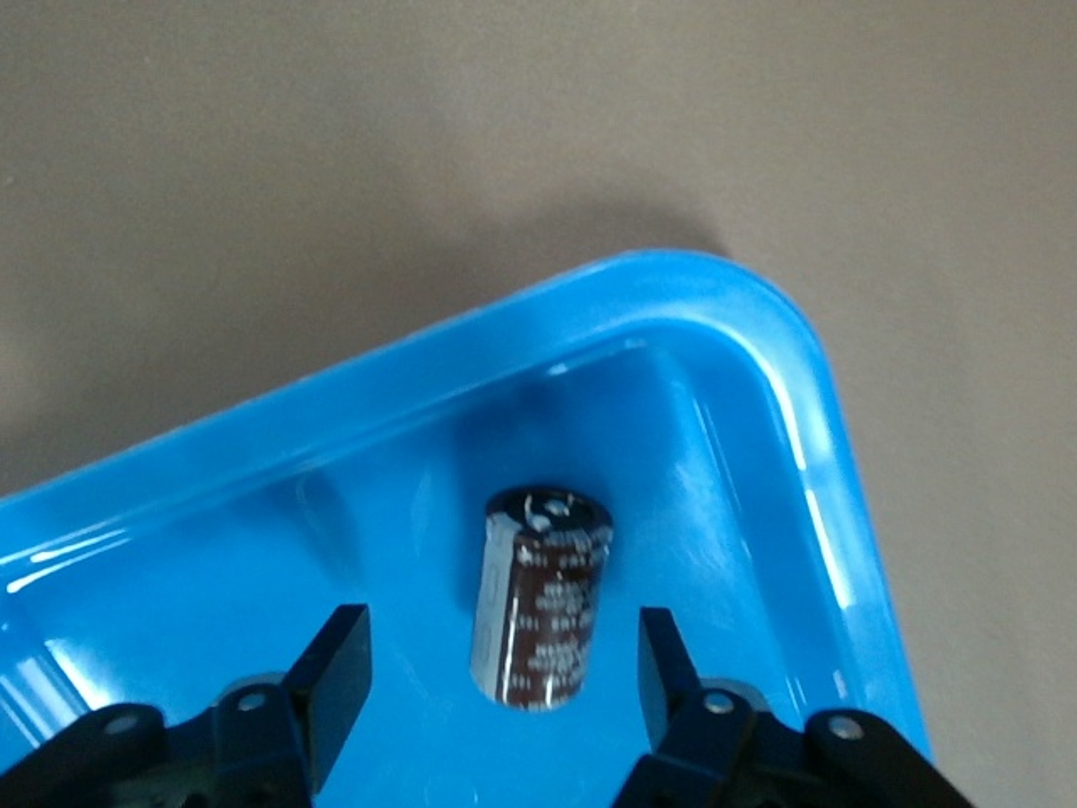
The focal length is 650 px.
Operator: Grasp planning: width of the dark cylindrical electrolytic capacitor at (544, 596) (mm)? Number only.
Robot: 27
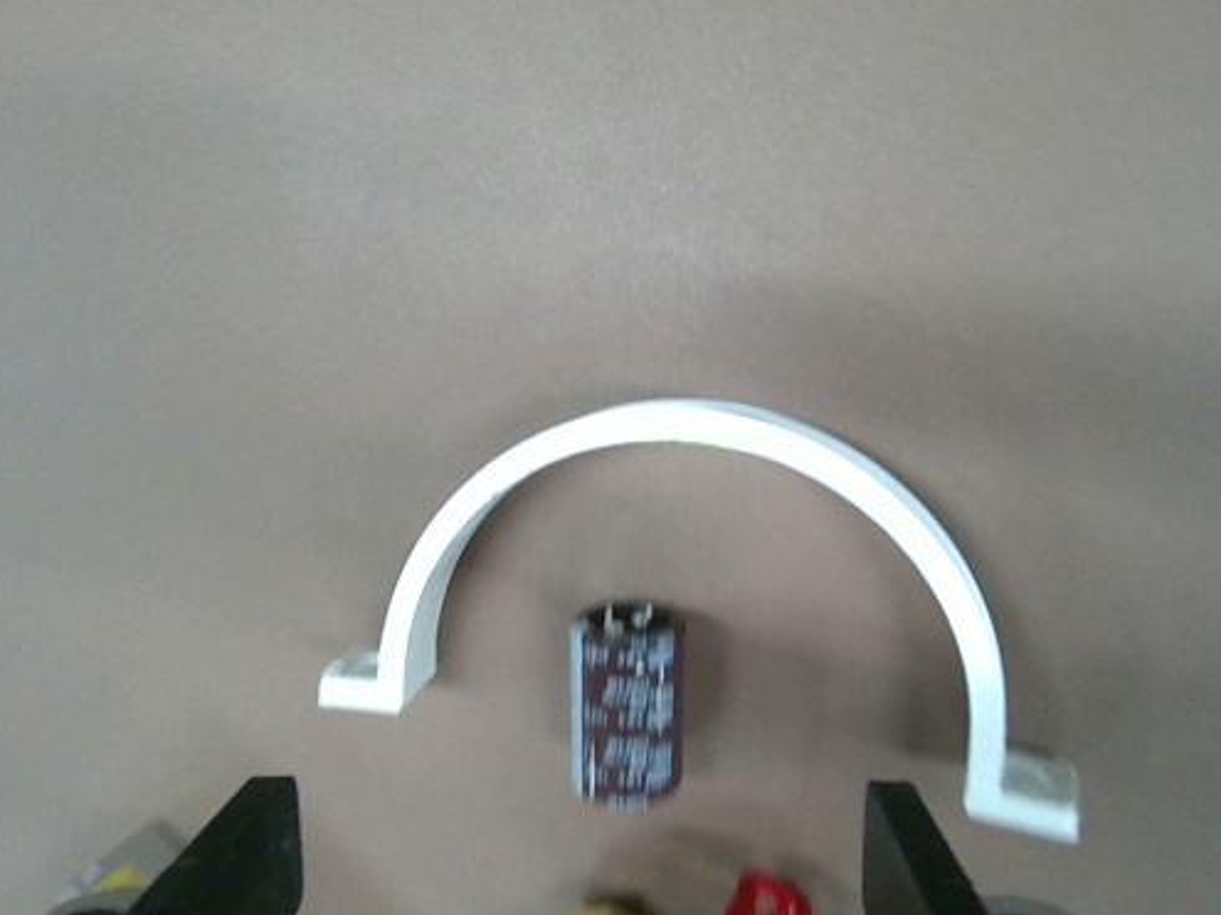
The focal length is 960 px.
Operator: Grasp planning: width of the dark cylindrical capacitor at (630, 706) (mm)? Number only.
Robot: 27
